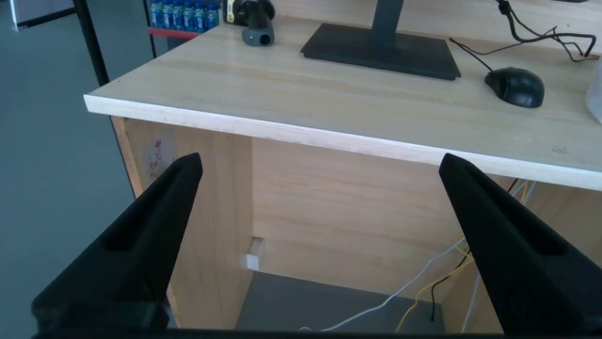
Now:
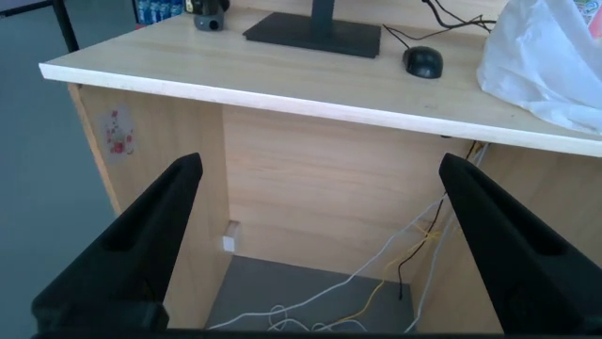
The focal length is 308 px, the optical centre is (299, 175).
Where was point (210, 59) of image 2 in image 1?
[273, 84]
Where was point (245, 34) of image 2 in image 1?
[302, 51]
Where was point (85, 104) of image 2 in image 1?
[129, 136]
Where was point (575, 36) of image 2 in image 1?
out of view
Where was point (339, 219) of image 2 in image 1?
[371, 238]
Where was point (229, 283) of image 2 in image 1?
[252, 302]
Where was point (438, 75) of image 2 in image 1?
[539, 104]
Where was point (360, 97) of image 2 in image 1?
[467, 137]
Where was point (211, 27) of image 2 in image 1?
[261, 42]
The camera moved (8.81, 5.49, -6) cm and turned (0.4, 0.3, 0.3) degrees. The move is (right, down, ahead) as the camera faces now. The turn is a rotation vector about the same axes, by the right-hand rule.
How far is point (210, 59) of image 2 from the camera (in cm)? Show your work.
Same point in image 1: (273, 84)
Lens distortion: small
Without the rotation = (273, 84) rotated by (-0.4, -0.3, -0.3) degrees = (271, 86)
Disparity in x = 271 − 210 = 61 px
Pixels from centre = 271 − 299 = -28 px
Depth = (focal length × move right − pixels from centre × move ahead) ÷ disparity = (308 × 8.81 − (-28) × (-6)) ÷ 61 = (2713.48 − 168) ÷ 61 = 2545.48 ÷ 61 = 41.7 cm
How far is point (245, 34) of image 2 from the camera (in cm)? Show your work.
Same point in image 1: (302, 51)
Lens distortion: small
Without the rotation = (302, 51) rotated by (-0.4, -0.3, -0.3) degrees = (300, 53)
Disparity in x = 300 − 245 = 55 px
Pixels from centre = 300 − 299 = 1 px
Depth = (focal length × move right − pixels from centre × move ahead) ÷ disparity = (308 × 8.81 − 1 × (-6)) ÷ 55 = (2713.48 − (-6)) ÷ 55 = 2719.48 ÷ 55 = 49.4 cm
